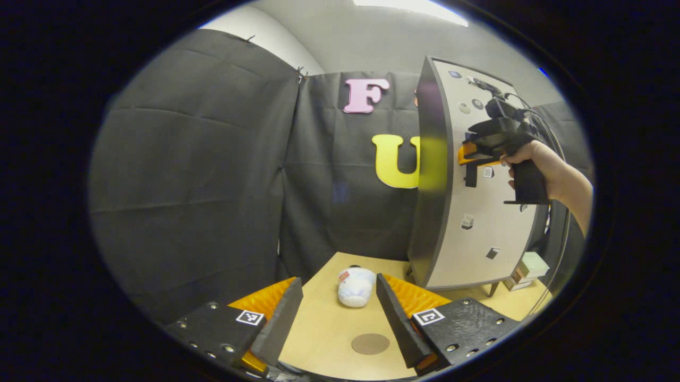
How far back from the spot located at (355, 286) is the surface at (315, 75) along the optical axis?

Along the depth axis, the surface at (315, 75) lies beyond the spot located at (355, 286) by 17.8 inches.

Is it the surface at (415, 237) or the surface at (354, 235) that's closer to the camera?

Checking the surface at (415, 237) against the surface at (354, 235), the one with less depth is the surface at (415, 237).

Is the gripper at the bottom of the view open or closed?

The gripper is open.

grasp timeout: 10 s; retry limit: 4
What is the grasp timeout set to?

10 s

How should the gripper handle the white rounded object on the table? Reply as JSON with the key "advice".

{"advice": "Center the jaws around its sides, close them slowly, and use a gentle grip before lifting."}

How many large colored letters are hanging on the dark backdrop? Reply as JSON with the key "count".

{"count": 2}

Now determine: the tall cabinet located at (430, 174) or the surface at (314, 93), which is farther from the camera?

For the tall cabinet located at (430, 174) versus the surface at (314, 93), the deeper object is the surface at (314, 93).

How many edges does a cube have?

12 edges

